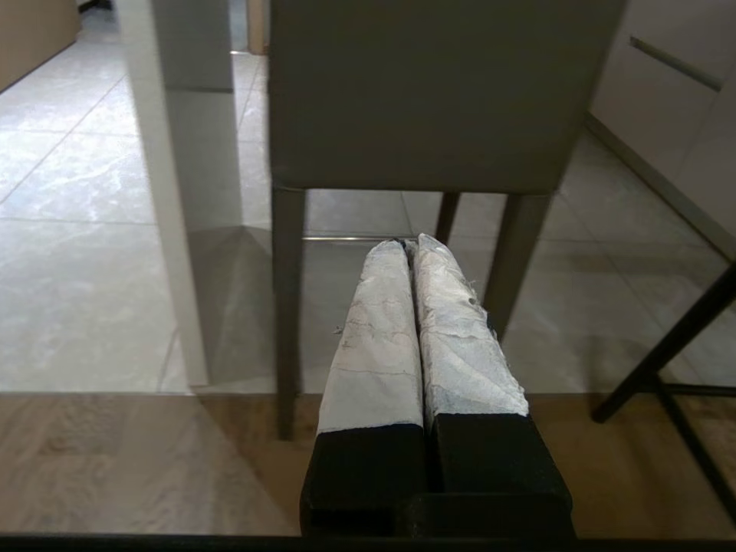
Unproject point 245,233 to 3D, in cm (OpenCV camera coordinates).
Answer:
(-35.1, -12.2, 143.6)

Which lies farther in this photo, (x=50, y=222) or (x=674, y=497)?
(x=50, y=222)

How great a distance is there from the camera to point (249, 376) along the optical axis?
104.2 cm

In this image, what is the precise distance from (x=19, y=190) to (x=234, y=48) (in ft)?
5.54

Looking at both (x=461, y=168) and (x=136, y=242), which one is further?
(x=136, y=242)

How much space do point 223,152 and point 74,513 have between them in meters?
0.73

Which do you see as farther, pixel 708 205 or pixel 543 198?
pixel 708 205

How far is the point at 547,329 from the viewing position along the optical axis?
1.26 meters

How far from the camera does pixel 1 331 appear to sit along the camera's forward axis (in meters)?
1.06

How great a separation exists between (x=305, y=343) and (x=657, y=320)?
3.073 feet

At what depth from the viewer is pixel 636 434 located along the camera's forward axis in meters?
1.03

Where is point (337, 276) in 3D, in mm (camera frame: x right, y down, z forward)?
(-80, 2, 1334)

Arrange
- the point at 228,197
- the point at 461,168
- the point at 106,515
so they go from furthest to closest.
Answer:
the point at 228,197
the point at 106,515
the point at 461,168

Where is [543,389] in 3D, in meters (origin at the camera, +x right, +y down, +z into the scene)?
(0.388, 0.251, 1.097)

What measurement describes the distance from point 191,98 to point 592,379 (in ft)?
3.30

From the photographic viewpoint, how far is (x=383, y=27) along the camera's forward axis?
500 mm

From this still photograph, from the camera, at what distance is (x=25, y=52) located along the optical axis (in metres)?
2.23

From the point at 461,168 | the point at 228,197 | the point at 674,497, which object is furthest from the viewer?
the point at 228,197

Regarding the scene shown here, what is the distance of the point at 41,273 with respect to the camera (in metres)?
1.22

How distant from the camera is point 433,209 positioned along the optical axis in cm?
167.2

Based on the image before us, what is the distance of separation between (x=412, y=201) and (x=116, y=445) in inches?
45.44

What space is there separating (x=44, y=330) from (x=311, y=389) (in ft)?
1.98

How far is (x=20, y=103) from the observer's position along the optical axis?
2019mm
